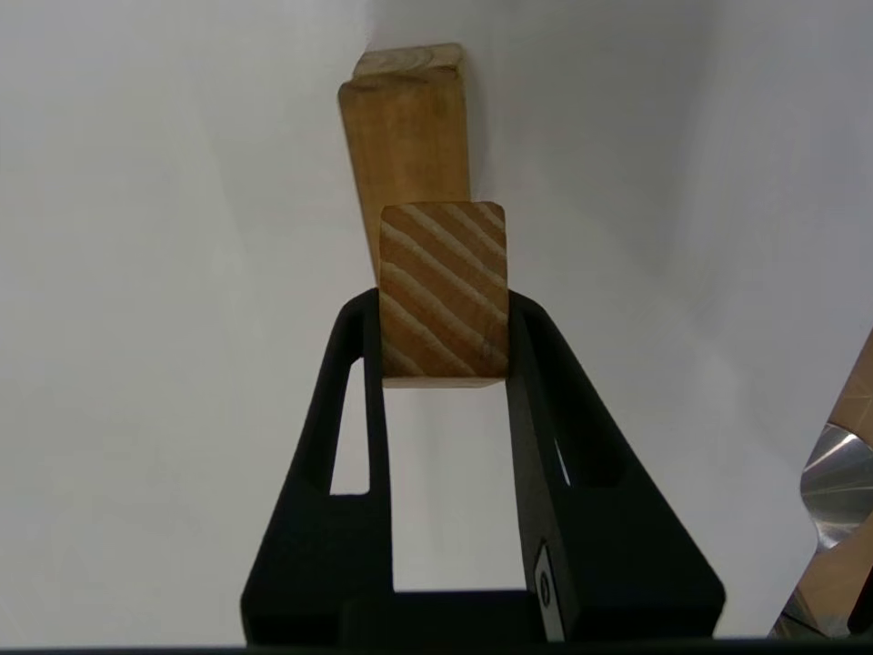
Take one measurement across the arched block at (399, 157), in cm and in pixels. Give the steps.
Actual span ≈ 2.9 cm
Edge pixels: (351, 163), (468, 150)
Apparent span = √((468 - 351)² + (163 - 150)²) = 118 px
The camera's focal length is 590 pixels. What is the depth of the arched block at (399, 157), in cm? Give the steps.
Distance from the camera = focal length · actual span / apparent span = 590 · 2.9 / 118 = 14.5 cm
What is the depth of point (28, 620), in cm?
42.3
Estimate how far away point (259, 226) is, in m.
0.213
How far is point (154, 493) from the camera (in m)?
0.316
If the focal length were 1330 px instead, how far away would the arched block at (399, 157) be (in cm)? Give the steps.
Distance from the camera = focal length · actual span / apparent span = 1330 · 2.9 / 118 = 32.7 cm
